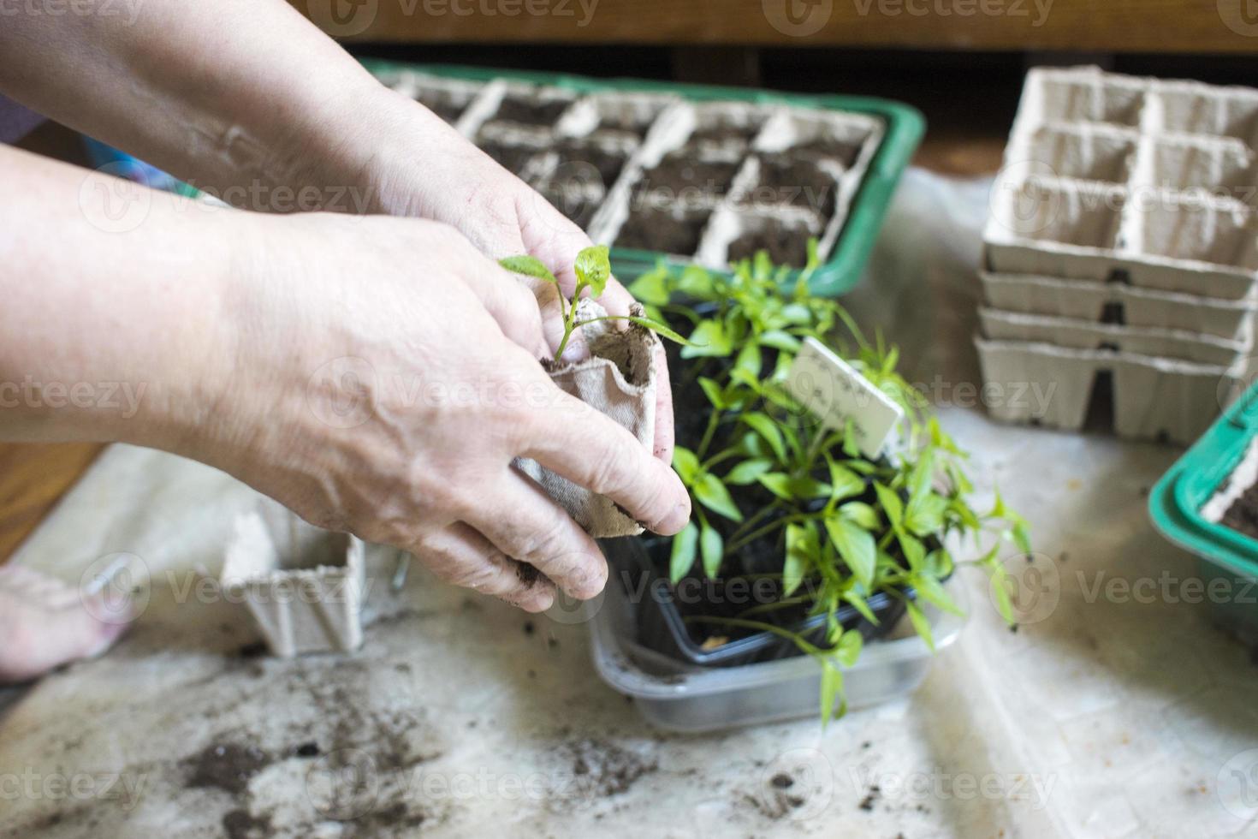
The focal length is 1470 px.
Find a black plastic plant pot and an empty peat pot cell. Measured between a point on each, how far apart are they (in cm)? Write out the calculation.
Black plastic plant pot: pixel (738, 649), depth: about 47.7 cm
Empty peat pot cell: pixel (296, 581), depth: about 52.2 cm
Gap in the image plane: about 15.5 cm
Depth gap = 52.2 - 47.7 = 4.5 cm
Distance = sqrt(gap in the image plane^2 + depth gap^2) = sqrt(15.5^2 + 4.5^2) = 16.1 cm
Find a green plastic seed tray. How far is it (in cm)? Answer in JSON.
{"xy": [688, 161], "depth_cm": 69.4}
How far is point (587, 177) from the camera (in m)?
0.69
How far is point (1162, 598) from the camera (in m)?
0.55
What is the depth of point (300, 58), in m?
0.42
